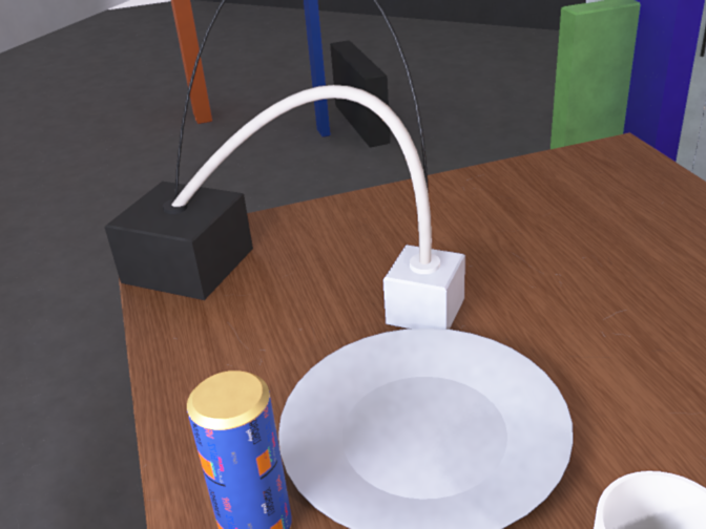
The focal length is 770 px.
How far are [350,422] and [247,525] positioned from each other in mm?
145

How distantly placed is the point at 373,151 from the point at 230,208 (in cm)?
189.7

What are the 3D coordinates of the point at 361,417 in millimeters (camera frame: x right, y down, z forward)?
(8, 130, 654)

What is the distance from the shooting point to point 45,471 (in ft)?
5.14

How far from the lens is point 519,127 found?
9.108ft

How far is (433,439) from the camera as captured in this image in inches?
24.68

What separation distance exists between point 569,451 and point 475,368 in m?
0.12

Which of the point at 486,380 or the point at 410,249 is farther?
the point at 410,249

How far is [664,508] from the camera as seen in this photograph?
477mm

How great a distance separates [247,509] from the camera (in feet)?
1.71

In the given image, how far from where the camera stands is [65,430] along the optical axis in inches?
65.27

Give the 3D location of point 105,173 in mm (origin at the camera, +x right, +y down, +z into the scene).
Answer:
(-852, -313, 2687)

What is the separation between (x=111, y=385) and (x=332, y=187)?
1.01m

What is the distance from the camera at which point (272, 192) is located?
2488 millimetres

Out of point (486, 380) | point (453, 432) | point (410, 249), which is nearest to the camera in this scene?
point (453, 432)

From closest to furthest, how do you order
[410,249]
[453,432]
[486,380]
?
1. [453,432]
2. [486,380]
3. [410,249]

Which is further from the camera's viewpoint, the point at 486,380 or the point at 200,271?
the point at 200,271

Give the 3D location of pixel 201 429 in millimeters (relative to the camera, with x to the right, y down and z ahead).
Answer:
(-95, 104, 486)

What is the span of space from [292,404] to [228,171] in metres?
2.06

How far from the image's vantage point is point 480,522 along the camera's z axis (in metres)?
0.54

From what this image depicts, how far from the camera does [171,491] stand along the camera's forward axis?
0.61m

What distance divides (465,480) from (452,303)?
0.20m
